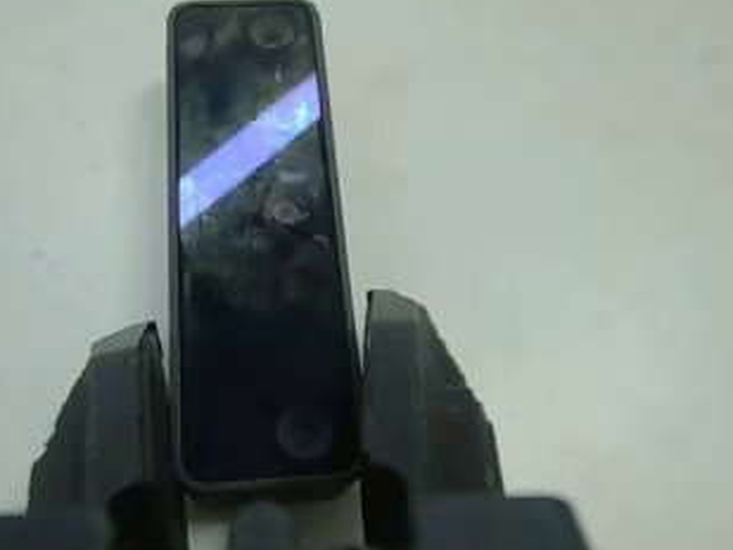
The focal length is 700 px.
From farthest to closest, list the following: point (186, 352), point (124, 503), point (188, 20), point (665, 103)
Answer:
point (665, 103)
point (188, 20)
point (186, 352)
point (124, 503)

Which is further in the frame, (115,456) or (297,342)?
(297,342)

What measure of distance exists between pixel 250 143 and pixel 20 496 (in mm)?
67

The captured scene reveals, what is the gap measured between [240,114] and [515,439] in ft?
0.232

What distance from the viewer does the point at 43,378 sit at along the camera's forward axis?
109 millimetres

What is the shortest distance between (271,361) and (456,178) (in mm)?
59

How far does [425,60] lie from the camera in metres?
0.154

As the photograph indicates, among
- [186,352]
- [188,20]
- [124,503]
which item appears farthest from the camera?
[188,20]

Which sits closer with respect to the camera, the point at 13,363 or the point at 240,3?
the point at 13,363

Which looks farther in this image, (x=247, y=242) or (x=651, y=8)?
(x=651, y=8)

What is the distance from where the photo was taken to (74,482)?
0.074 metres

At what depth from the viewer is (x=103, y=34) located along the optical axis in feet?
0.477

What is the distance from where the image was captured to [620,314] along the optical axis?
5.17 inches

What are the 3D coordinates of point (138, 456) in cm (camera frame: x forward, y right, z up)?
(7.6, -2.6, -2.0)

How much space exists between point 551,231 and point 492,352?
1.12 inches

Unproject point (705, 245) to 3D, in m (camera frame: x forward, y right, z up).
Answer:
(0.142, 0.063, 0.005)

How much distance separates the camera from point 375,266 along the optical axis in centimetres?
12.9

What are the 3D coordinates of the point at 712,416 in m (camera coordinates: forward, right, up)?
(0.124, 0.058, -0.024)

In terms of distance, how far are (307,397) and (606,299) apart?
62 millimetres

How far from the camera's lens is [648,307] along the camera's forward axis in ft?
0.436

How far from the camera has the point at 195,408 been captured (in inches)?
3.82

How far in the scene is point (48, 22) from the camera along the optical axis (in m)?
0.145

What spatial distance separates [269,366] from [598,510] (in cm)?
5.7
